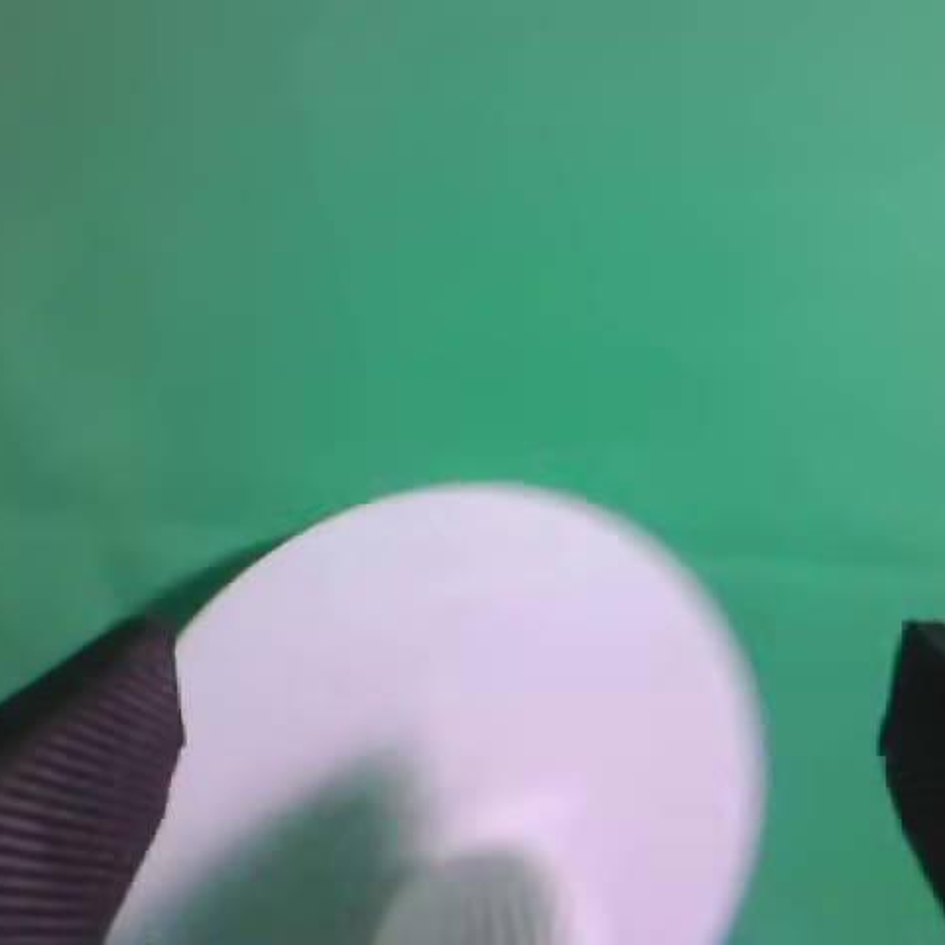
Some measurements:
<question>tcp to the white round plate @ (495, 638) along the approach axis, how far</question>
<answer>5.0 cm</answer>
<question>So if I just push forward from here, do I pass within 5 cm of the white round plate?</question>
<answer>Yes</answer>
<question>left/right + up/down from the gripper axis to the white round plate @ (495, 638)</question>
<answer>Left 0.8 cm, down 2.4 cm</answer>
